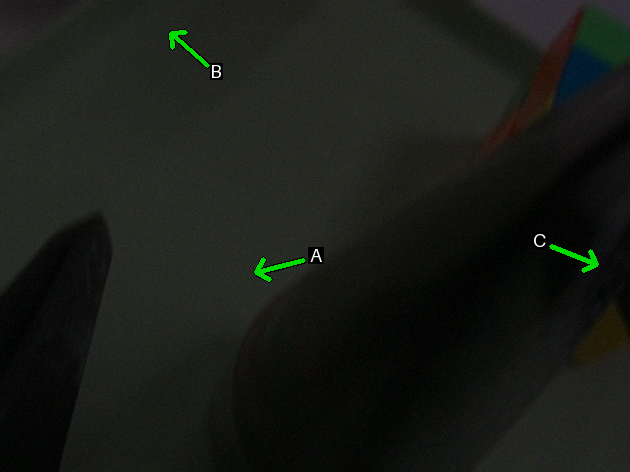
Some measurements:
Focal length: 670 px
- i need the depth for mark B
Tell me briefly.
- 198 mm or so.
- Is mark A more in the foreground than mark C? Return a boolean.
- False
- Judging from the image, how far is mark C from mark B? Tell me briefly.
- Just about 161 mm.
